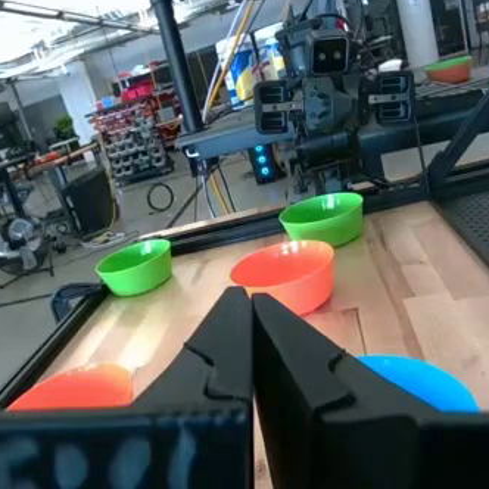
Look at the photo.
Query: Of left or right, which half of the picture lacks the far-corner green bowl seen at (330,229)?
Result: left
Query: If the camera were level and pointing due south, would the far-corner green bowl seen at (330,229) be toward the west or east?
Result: west
